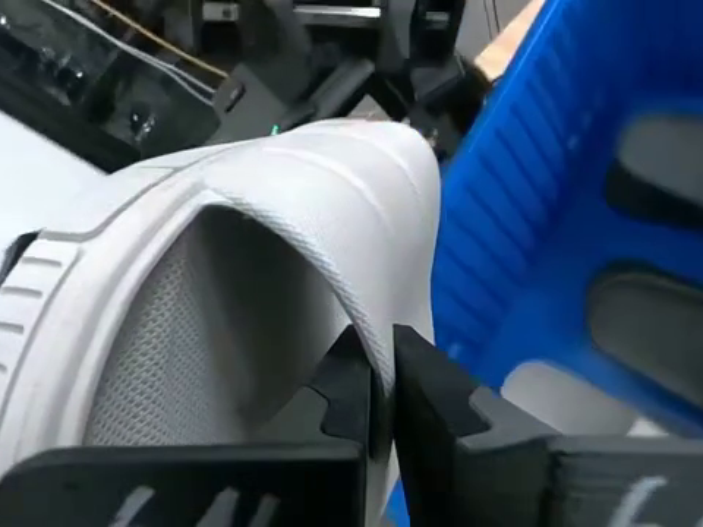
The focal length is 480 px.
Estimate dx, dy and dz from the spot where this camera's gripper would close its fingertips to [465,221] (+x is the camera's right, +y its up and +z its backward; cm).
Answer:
(10.6, 6.0, -37.3)

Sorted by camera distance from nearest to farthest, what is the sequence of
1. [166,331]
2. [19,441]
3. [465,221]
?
[19,441] → [166,331] → [465,221]

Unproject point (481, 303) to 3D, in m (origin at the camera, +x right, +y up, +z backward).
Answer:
(0.144, -0.045, -0.534)

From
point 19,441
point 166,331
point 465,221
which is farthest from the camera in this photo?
point 465,221

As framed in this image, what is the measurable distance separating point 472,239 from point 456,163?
0.263 ft

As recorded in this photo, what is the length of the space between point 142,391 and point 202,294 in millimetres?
26

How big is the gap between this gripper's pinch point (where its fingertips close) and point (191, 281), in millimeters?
47

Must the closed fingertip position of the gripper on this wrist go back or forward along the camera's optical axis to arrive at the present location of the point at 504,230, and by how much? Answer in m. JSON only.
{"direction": "forward", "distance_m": 0.417}

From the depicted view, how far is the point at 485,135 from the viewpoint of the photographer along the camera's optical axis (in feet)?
1.546

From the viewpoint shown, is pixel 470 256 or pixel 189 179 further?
pixel 470 256

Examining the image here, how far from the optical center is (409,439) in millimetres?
80

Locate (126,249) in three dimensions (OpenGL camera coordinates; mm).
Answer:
(-40, 2, -83)

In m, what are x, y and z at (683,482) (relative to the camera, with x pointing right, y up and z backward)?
(0.025, -0.017, -0.036)

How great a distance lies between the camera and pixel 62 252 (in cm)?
8.0

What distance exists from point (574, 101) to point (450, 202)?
0.222 meters

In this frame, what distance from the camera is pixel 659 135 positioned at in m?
0.493

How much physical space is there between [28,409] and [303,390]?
0.138ft

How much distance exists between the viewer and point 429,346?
0.093 metres

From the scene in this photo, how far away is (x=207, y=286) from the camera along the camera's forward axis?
0.116 metres

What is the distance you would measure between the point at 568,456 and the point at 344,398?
0.039 metres

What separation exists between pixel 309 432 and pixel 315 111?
96.9 cm

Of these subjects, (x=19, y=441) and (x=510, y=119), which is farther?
(x=510, y=119)

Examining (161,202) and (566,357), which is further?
(566,357)

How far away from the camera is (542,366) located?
1.691 ft

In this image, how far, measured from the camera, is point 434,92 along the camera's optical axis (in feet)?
2.129

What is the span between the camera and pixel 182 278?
10.7 cm

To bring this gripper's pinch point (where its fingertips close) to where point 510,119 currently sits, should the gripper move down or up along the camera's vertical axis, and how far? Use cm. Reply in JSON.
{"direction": "up", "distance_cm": 16.5}
